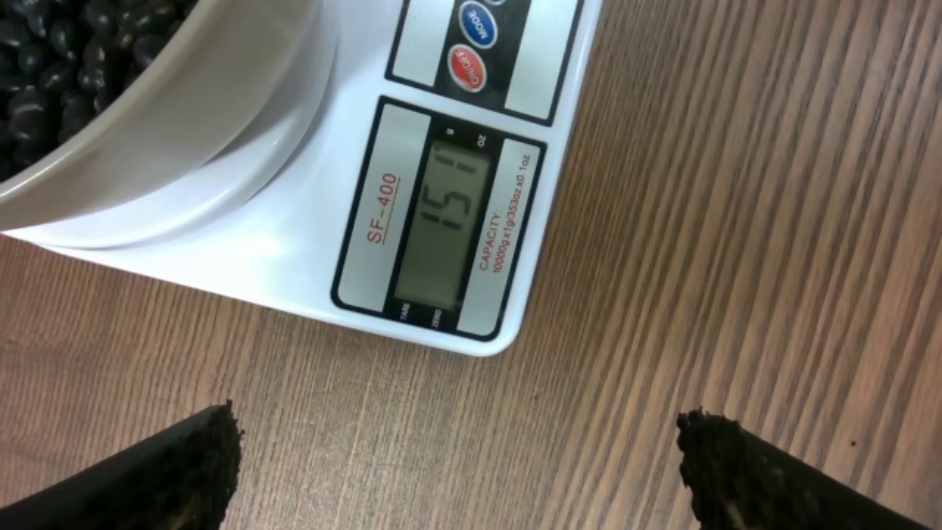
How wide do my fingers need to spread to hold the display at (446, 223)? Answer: 1.9 centimeters
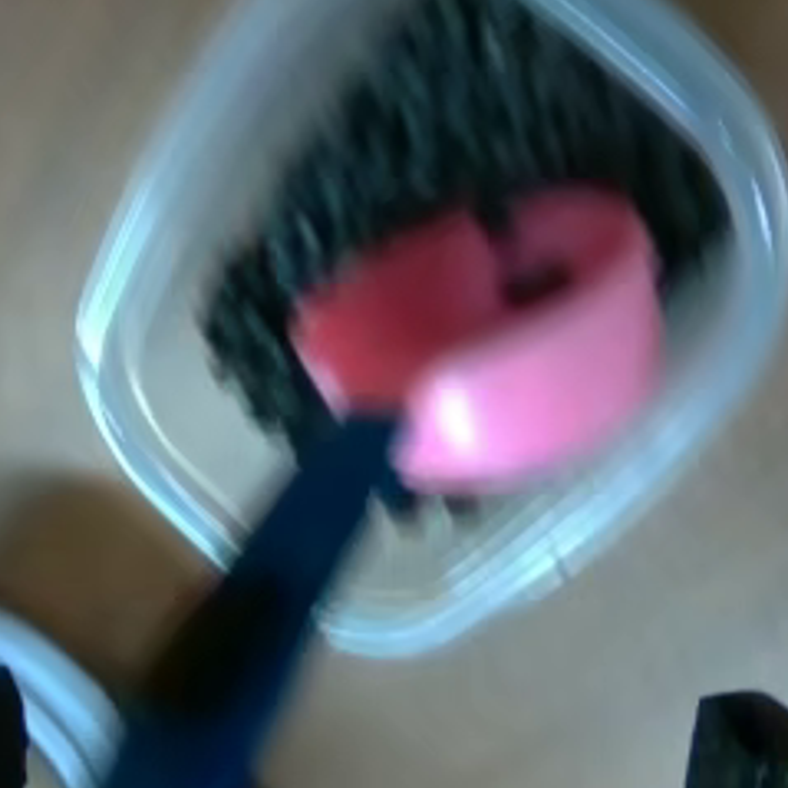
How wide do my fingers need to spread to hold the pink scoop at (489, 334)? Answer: 6.9 centimeters
